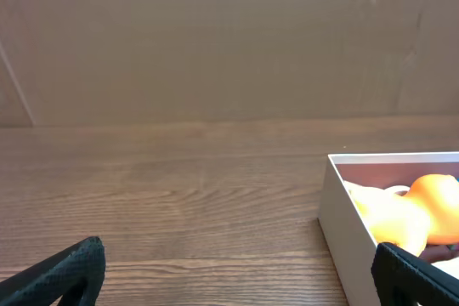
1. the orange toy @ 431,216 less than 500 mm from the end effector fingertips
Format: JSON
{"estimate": true}
